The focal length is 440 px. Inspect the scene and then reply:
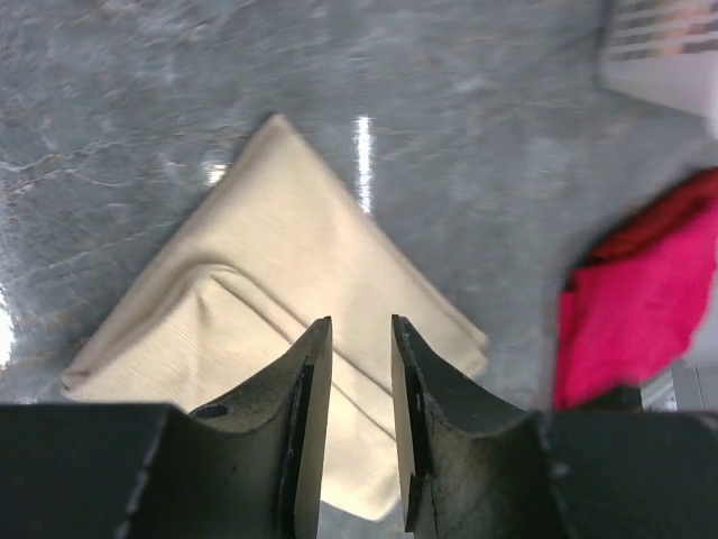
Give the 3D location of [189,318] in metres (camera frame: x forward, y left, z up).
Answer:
(0.209, 0.084, -0.022)

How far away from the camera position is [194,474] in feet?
0.133

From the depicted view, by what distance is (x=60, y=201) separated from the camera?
0.181 metres

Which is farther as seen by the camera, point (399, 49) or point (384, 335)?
point (384, 335)

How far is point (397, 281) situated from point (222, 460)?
25.7cm

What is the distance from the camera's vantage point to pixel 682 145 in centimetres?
47.1

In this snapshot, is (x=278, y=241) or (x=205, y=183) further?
(x=278, y=241)

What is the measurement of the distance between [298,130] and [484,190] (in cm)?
15.3

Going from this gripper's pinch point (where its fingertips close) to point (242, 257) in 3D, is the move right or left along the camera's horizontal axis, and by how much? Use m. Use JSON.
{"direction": "left", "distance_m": 0.062}

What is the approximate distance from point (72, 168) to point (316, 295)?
0.454ft

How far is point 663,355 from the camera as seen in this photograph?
54.6cm

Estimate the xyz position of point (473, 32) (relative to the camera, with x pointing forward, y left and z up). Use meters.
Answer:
(0.271, -0.067, 0.149)

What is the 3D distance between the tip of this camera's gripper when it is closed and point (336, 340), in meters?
0.141

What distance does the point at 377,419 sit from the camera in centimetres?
31.3

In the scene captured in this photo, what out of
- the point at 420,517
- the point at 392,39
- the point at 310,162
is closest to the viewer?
the point at 420,517

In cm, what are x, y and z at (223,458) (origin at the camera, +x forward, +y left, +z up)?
(4.6, 1.5, -2.0)

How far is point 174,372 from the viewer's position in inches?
8.32

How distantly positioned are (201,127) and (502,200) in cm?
22.4

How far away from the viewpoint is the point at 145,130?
0.191m

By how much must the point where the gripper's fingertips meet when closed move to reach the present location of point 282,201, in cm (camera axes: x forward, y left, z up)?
(7.3, 4.0, 5.4)

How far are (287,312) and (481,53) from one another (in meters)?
0.205

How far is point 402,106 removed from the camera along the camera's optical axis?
0.259 m

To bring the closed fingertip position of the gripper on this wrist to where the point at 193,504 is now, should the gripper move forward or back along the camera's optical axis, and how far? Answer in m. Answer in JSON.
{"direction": "back", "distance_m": 0.109}

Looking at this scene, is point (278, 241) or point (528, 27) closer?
point (278, 241)

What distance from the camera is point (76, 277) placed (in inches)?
7.62

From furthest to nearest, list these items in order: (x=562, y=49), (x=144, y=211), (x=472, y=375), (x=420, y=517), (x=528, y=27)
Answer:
(x=472, y=375) > (x=562, y=49) > (x=528, y=27) > (x=144, y=211) > (x=420, y=517)

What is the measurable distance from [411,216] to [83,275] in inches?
7.35
